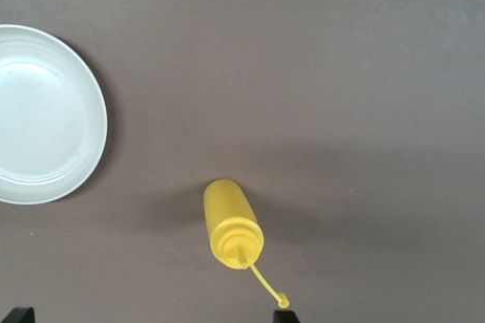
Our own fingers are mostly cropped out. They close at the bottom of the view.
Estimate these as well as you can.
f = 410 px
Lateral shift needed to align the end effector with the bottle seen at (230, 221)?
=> 0.053 meters to the right
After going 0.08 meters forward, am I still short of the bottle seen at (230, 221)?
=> yes
